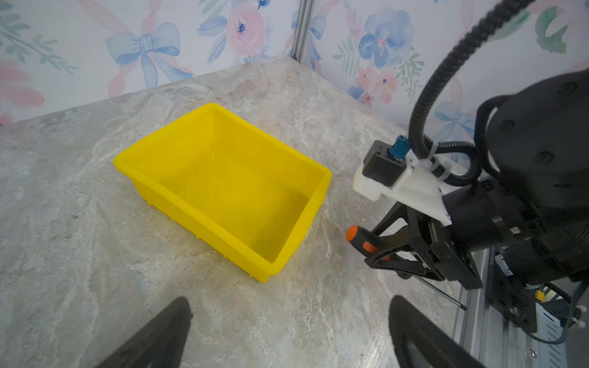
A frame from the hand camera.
1. Give me the range from the camera to the yellow bin at pixel 229,190.
A. 0.165 meters
B. 0.346 meters
B.
2. Can you measure the yellow bin at pixel 229,190 to pixel 375,219?
A. 0.135 meters
B. 0.270 meters
B.
3. Depth of pixel 184,58 from the viewer?
A. 2.439 meters
B. 0.499 meters
C. 1.438 meters
D. 0.847 meters
B.
4. Camera distance of pixel 182,29?
A. 0.219 meters
B. 0.463 meters
C. 0.981 meters
D. 2.078 meters
B.
